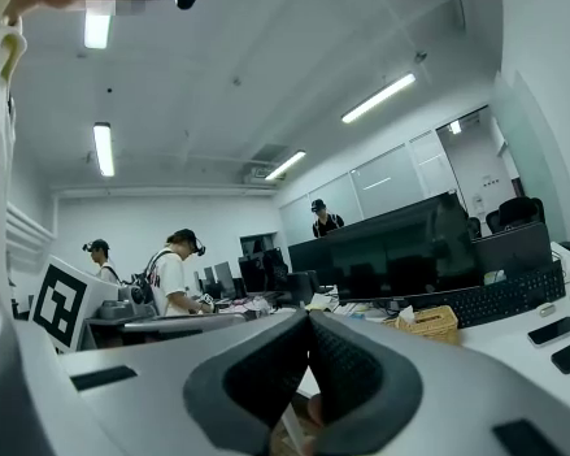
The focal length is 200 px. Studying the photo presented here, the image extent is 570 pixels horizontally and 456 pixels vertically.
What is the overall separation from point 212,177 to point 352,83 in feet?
11.617

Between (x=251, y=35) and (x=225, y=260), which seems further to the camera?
(x=225, y=260)

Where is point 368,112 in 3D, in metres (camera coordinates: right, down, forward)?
(1.453, -2.080, 2.952)

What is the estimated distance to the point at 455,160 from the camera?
7.061 feet

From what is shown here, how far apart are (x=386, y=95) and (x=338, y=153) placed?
1578 millimetres

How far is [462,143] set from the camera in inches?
79.49

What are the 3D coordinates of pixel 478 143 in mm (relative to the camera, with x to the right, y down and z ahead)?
(2746, -1186, 1843)

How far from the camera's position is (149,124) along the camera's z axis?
255.6cm

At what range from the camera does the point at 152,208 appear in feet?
12.698

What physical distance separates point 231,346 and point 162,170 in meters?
4.755

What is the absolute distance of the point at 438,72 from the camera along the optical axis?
188.4 cm

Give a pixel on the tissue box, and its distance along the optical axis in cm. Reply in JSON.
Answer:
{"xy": [430, 324], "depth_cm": 44.4}

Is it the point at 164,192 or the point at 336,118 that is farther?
the point at 164,192

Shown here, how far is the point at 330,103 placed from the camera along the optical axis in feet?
9.891

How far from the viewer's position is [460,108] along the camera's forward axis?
1.811 m

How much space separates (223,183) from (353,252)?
168.15 inches

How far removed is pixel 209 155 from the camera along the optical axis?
12.627ft

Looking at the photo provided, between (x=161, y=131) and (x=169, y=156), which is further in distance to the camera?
(x=169, y=156)
